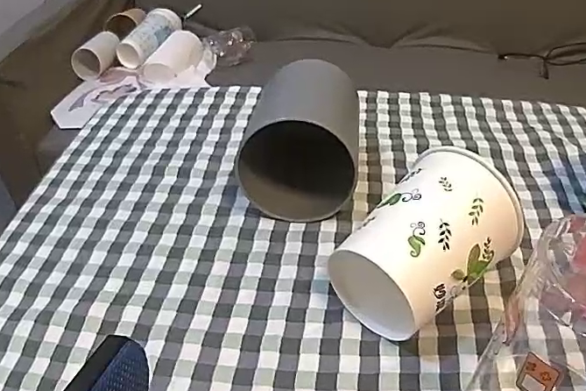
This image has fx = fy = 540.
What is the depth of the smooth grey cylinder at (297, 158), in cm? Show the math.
Real size ≈ 10.9 cm
Edges: (292, 222), (305, 59)
Apparent size = √((305 − 292)² + (222 − 59)²) = 164 px
Distance from the camera = focal length × real size ÷ apparent size = 540 × 10.9 ÷ 164 = 35.9 cm
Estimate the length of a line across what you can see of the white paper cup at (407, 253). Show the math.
Real size ≈ 10.2 cm
Edges: (343, 308), (502, 174)
Apparent size = √((502 − 343)² + (308 − 174)²) = 208 px
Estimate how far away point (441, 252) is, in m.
0.235
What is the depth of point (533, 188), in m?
0.368
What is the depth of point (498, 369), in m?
0.186
